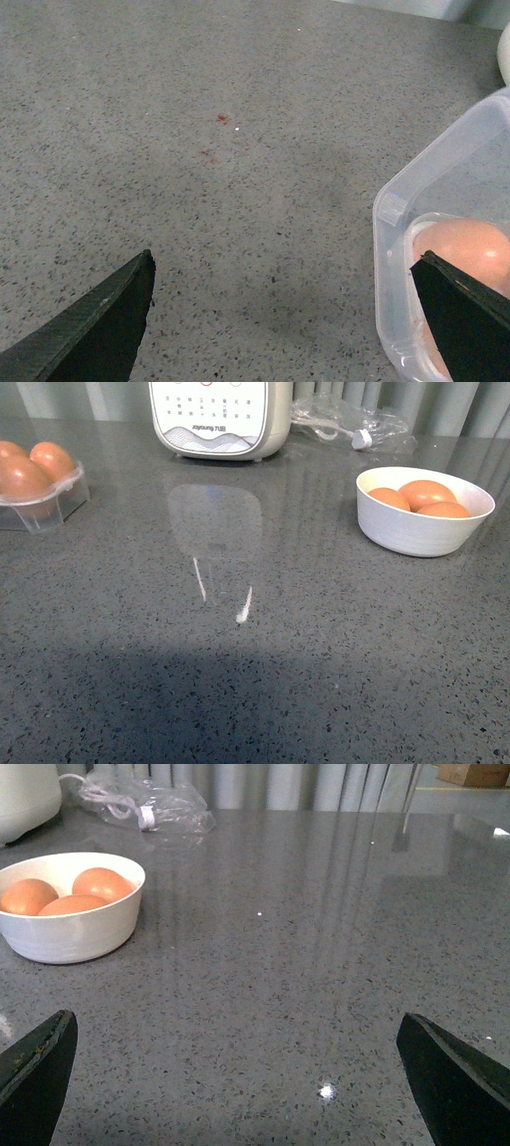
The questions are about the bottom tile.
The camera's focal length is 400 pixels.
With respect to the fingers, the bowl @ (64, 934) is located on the left.
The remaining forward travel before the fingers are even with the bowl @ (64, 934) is 15 cm.
